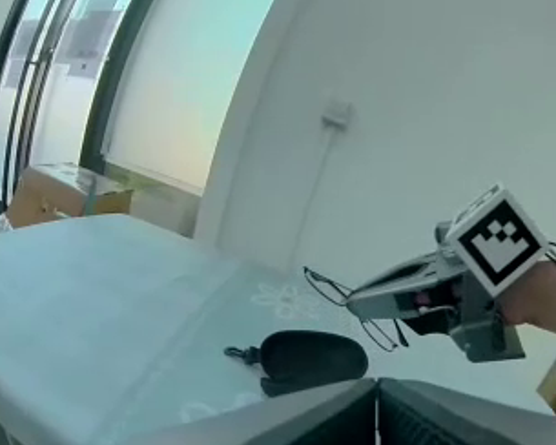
the spot at pixel (518, 20) distance from lens = 66.9cm
distance to the spot at pixel (330, 77) minus distance to the dark oval case seen at (314, 358) = 52.3cm
